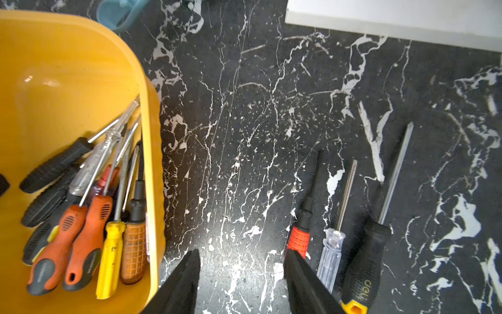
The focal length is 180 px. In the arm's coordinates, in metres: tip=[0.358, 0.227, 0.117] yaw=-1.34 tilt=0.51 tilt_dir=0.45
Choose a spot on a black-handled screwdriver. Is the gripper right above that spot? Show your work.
Black-handled screwdriver: at (361, 282)
Where the gripper would land: (256, 210)
Gap right in the picture ≈ 0.100 m
Gap up in the picture ≈ -0.052 m
Picture right, in the arm's axes = (cos(yaw), sin(yaw)) = (cos(-1.34), sin(-1.34)) = (0.229, -0.973)
Picture up, in the arm's axes = (-sin(yaw), cos(yaw)) = (0.973, 0.229)
Move = gap right × picture right + gap up × picture up = 0.100 × (0.229, -0.973) + (-0.052) × (0.973, 0.229) = (-0.028, -0.109) m
Goal = tip + move = (0.358, 0.227) + (-0.028, -0.109) = (0.330, 0.118) m
Length of the move = √((-0.028)² + (-0.109)²) = 0.113 m
Lined up (within 0.02 m)? 0.113 ≥ 0.02, so no
